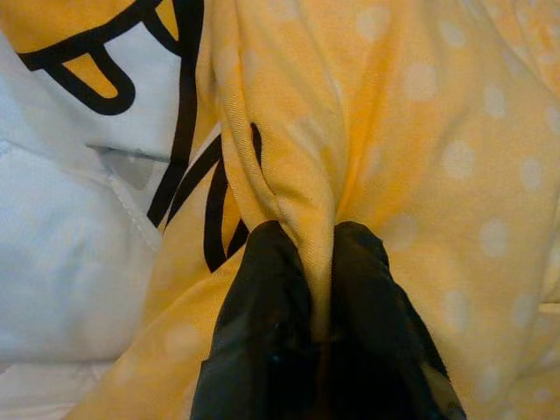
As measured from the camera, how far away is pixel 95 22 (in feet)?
0.44

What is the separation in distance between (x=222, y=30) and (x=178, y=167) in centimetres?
6.1

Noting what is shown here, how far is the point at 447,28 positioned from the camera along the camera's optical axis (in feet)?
0.36

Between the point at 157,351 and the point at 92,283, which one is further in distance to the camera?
the point at 92,283

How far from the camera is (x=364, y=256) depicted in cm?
7.4

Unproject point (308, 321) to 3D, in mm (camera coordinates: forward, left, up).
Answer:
(69, -6, -22)

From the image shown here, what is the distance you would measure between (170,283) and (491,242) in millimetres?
103

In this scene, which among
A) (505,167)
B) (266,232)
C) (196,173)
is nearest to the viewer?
(266,232)

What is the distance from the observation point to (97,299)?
13.7 centimetres

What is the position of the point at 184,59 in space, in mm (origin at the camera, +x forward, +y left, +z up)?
(139, 37, 57)

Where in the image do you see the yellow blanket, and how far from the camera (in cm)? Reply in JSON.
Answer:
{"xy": [419, 104], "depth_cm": 10.0}

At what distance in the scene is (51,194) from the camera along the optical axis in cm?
13.3

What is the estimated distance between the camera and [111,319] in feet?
0.46

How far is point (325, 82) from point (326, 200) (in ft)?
0.12

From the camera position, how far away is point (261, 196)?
3.54 inches

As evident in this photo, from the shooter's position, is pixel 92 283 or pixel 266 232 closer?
pixel 266 232

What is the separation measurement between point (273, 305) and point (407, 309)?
25 mm

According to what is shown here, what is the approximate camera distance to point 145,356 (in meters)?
0.10
